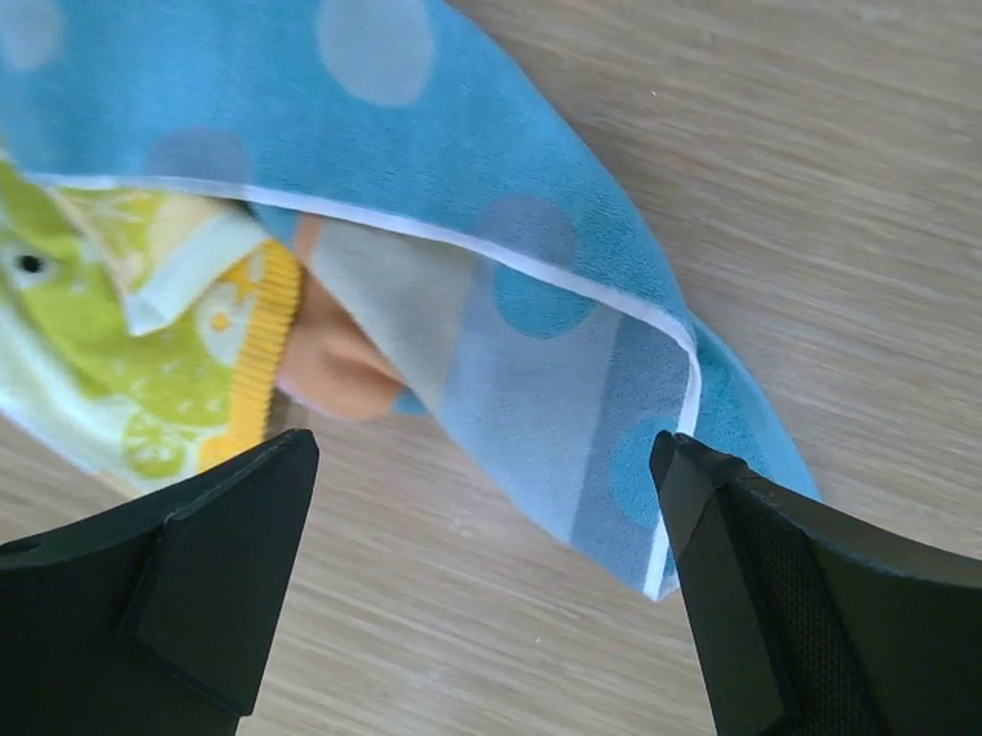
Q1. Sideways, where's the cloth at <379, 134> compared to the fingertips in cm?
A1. 4.1 left

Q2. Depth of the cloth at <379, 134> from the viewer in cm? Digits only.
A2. 23.0

